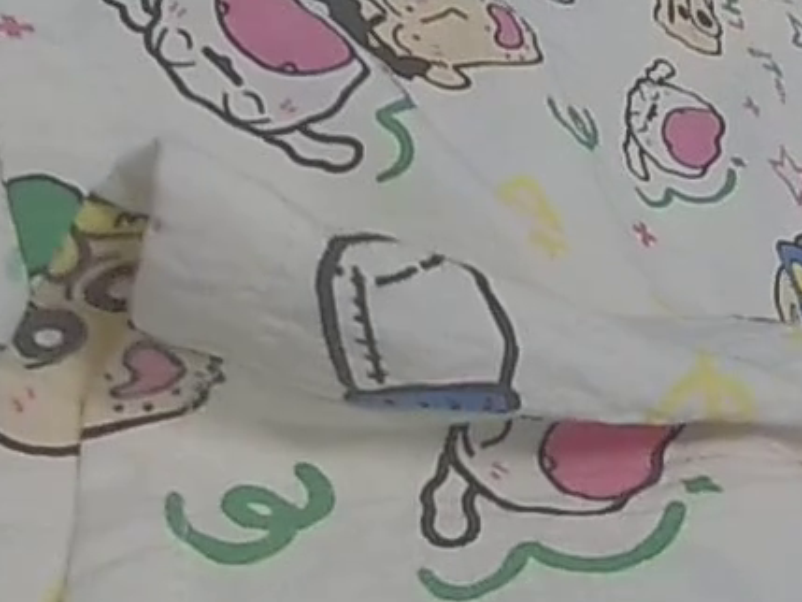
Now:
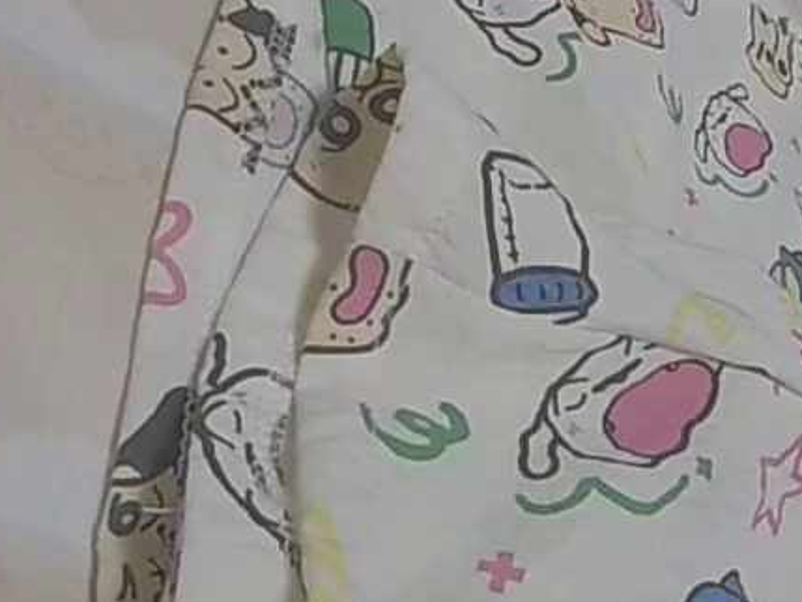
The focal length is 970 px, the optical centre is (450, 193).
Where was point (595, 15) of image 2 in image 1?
[438, 55]
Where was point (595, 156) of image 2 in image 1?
[479, 250]
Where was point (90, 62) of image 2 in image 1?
out of view
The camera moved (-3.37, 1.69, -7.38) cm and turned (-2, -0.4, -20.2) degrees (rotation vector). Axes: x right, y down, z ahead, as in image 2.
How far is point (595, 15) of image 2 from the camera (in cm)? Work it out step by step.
Match in image 1: (438, 55)
Lens distortion: small
Corrected for the turn = (438, 55) rotated by (2, 0.4, 20.2) degrees = (499, 27)
Disparity in x = 499 - 595 = -96 px
Pixels from centre = 499 - 450 = 49 px
Depth = (focal length · move right - pixels from centre · move ahead) / disparity = (970 · (-3.37) - 49 · (-7.38)) / (-96) = (-3268.9 - (-361.62)) / (-96) = -2907.28 / (-96) = 30.3 cm
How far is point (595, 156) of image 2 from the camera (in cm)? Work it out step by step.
Match in image 1: (479, 250)
Lens distortion: small
Corrected for the turn = (479, 250) rotated by (2, 0.4, 20.2) degrees = (470, 224)
Disparity in x = 470 - 595 = -125 px
Pixels from centre = 470 - 450 = 20 px
Depth = (focal length · move right - pixels from centre · move ahead) / disparity = (970 · (-3.37) - 20 · (-7.38)) / (-125) = (-3268.9 - (-147.6)) / (-125) = -3121.3 / (-125) = 25.0 cm
